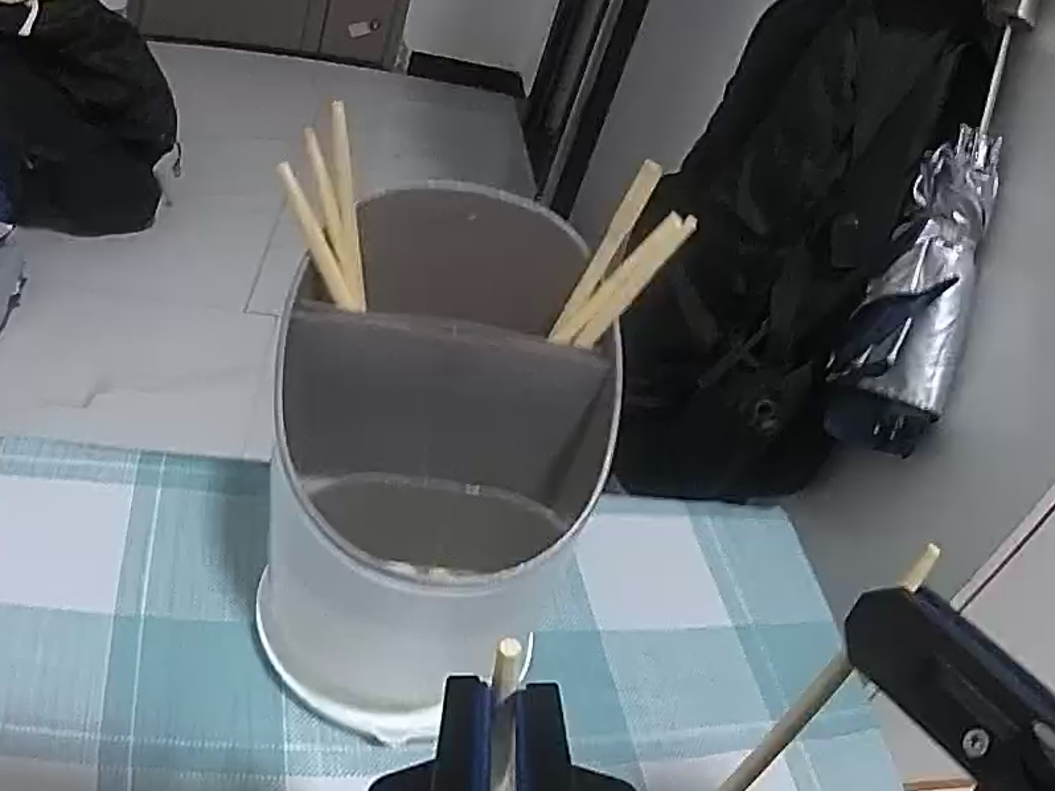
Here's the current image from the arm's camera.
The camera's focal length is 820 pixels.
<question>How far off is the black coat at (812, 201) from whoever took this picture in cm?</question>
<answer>About 45.6cm</answer>
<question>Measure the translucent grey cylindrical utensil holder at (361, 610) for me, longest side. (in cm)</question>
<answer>About 20.8cm</answer>
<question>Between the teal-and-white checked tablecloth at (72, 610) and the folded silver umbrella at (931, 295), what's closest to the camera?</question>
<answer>The teal-and-white checked tablecloth</answer>
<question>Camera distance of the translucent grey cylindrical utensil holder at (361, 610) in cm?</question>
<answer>About 25.5cm</answer>
